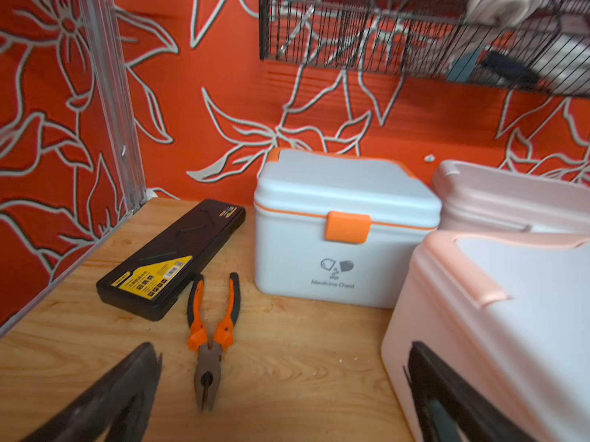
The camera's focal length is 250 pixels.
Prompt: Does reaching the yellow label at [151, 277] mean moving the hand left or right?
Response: Looks like left.

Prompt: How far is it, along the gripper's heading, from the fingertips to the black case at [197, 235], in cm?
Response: 27.5 cm or so.

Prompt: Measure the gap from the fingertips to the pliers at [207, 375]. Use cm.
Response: It's 18.0 cm.

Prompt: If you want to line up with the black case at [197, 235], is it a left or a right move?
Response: Left for the black case at [197, 235].

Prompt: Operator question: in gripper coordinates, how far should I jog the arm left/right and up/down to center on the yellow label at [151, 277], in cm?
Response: Go 16.7 cm left and 11.9 cm down.

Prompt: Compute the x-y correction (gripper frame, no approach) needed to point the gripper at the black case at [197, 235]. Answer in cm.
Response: It's 13.7 cm left and 11.8 cm down.

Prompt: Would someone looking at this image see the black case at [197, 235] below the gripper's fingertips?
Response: No.

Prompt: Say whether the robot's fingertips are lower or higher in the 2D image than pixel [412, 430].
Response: The robot's fingertips are higher in the 2D image.

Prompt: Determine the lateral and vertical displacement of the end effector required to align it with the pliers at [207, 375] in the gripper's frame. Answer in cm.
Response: It's 7.2 cm left and 14.4 cm down in the gripper's frame.

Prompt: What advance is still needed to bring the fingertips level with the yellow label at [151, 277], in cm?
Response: The yellow label at [151, 277]: 18.2 cm.

